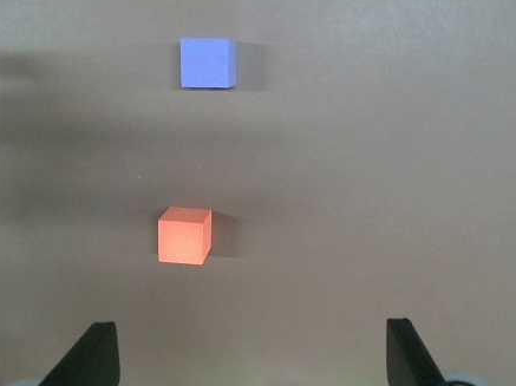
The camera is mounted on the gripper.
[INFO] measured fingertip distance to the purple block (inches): 17.5
